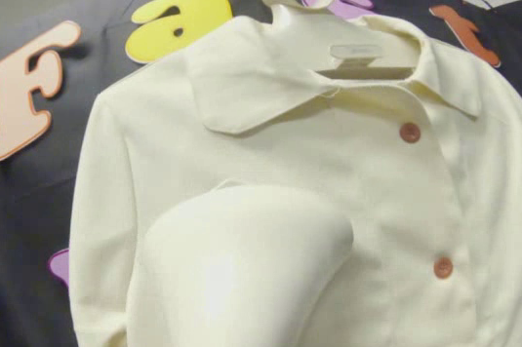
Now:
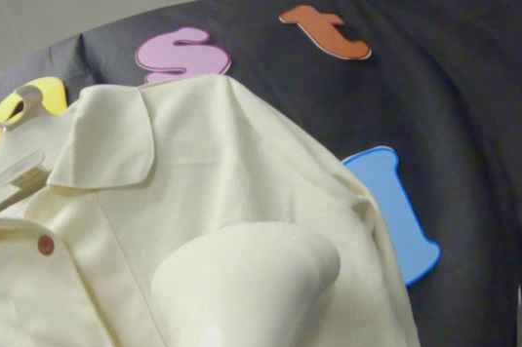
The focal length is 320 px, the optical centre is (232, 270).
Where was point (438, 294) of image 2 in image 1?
hidden
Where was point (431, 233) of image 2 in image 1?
hidden
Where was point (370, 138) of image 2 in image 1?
hidden
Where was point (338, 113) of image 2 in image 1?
hidden
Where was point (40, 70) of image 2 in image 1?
out of view
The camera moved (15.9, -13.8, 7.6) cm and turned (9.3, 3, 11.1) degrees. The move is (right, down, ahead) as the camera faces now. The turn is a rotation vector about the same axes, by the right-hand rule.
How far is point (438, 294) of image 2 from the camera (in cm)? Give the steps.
Same point in image 1: hidden, so can't triangulate
Depth ≈ 53.9 cm
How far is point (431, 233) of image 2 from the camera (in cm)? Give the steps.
Same point in image 1: hidden, so can't triangulate
Depth ≈ 54.6 cm
